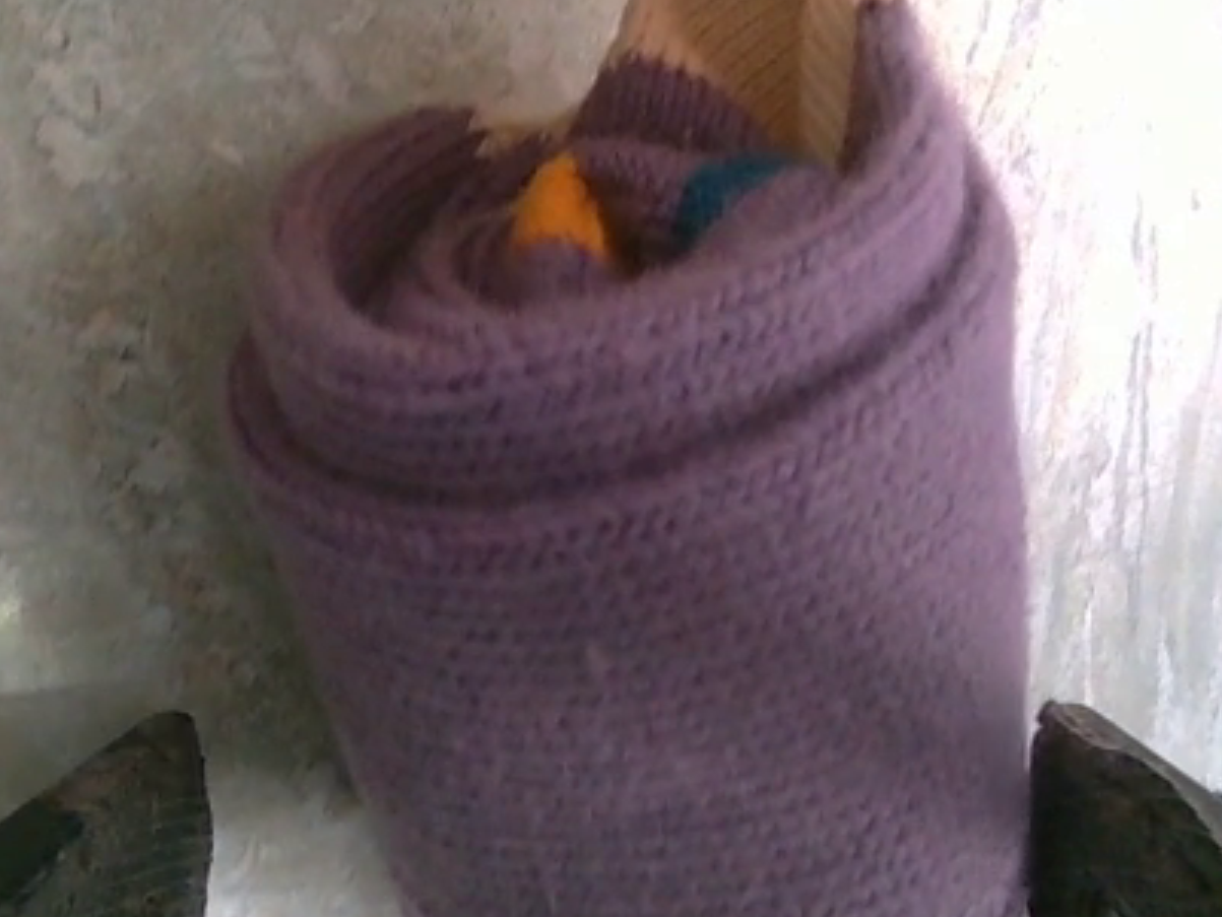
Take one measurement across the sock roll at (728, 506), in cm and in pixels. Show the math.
Actual size ~ 5.5 cm
Endpoints: (264, 525), (1023, 494)
Apparent size = sqrt((1023 - 264)**2 + (525 - 494)**2) = 760 px
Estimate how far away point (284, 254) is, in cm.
8.6
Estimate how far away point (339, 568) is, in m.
0.080
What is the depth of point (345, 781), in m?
0.111
